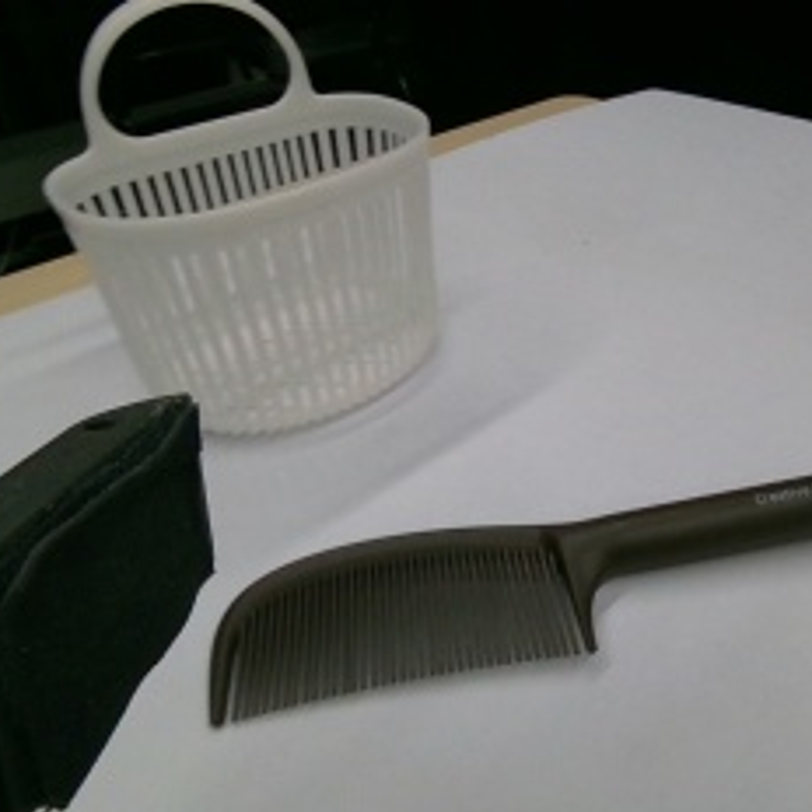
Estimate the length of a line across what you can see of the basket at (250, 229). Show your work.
True size ≈ 12.5 cm
Edges: (61, 217), (428, 217)
Apparent size = 428 - 61 = 367 px
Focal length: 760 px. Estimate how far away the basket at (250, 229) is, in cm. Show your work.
Distance = focal length · true size / apparent size = 760 · 12.5 / 367 = 25.9 cm
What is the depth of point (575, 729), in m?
0.196
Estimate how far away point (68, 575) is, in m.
0.067
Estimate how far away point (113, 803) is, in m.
0.183
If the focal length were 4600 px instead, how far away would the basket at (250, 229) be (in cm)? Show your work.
Distance = focal length · true size / apparent size = 4600 · 12.5 / 367 = 156.7 cm
